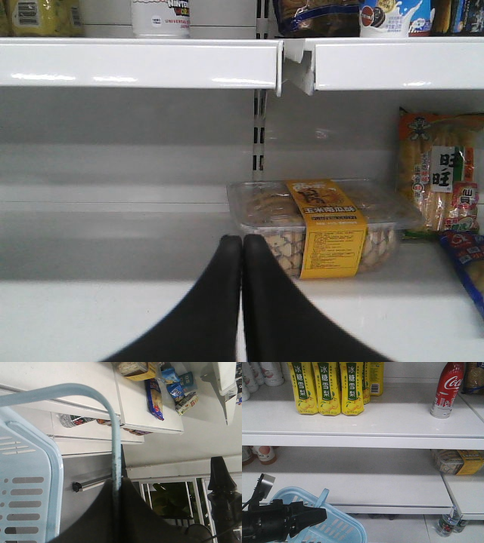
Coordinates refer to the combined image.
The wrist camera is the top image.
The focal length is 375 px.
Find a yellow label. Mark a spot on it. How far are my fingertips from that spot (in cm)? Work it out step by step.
Where the fingertips would meet: at (241, 262), depth: about 12.0 cm
Yellow label: at (318, 227), depth: about 44.0 cm
Forward = object depth - fingertip depth = 44.0 - 12.0 = 32.0 cm
Right of the fingertips: about 8.9 cm
Down from the fingertips: about 3.8 cm
Distance = sqrt(forward^2 + right^2 + down^2) = sqrt(32.0^2 + 8.9^2 + 3.8^2) = 33.4 cm
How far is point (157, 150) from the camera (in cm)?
63.9
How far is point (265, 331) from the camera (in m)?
0.068
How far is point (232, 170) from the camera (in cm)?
65.0
